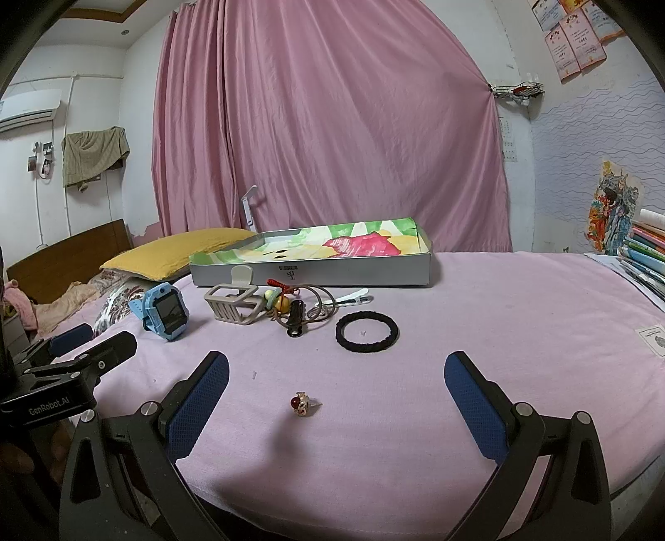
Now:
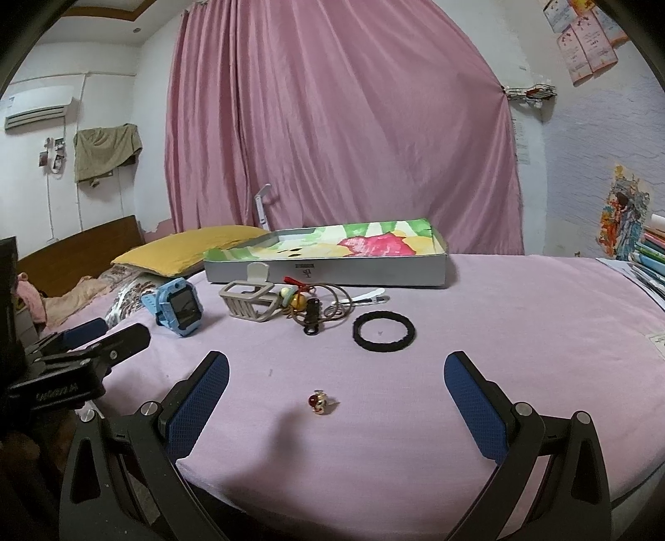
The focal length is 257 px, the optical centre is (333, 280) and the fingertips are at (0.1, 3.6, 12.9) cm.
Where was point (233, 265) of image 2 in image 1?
[218, 268]
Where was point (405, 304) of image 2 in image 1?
[390, 304]
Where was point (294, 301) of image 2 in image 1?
[278, 303]
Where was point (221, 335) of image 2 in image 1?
[208, 338]
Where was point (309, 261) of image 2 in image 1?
[292, 262]
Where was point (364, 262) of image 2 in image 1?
[349, 263]
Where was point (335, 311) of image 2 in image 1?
[318, 313]
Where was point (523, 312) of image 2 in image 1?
[513, 311]
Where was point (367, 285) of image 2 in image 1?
[351, 286]
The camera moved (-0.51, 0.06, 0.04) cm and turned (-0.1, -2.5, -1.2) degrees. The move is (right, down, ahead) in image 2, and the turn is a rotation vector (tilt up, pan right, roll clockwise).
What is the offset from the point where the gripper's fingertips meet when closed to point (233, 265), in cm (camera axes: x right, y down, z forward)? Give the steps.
Same point in image 1: (218, 268)
Lens distortion: small
Corrected for the turn = (218, 268) rotated by (0.1, 2.5, 1.2) degrees = (231, 266)
Shift in x = 231 - 233 = -2 px, too small to triangulate
Depth by eye ≈ 33.6 cm
Right of the camera ≈ -13.9 cm
Down from the camera ≈ -2.1 cm
From the fingertips = (right, down, depth) - fingertips = (-13.9, -2.1, 33.6) - (0.1, 3.6, 12.9) = (-14.0, -5.7, 20.7) cm
Between the fingers? no
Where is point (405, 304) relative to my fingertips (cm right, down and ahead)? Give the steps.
Same point in image 1: (390, 304)
Lens distortion: small
Corrected for the turn = (390, 304) rotated by (0.1, 2.5, 1.2) degrees = (401, 305)
Shift in x = 401 - 405 = -4 px, too small to triangulate
Depth by eye ≈ 24.3 cm
Right of the camera ≈ 7.0 cm
Down from the camera ≈ 2.4 cm
From the fingertips = (right, down, depth) - fingertips = (7.0, 2.4, 24.3) - (0.1, 3.6, 12.9) = (6.9, -1.2, 11.4) cm
Between the fingers? no
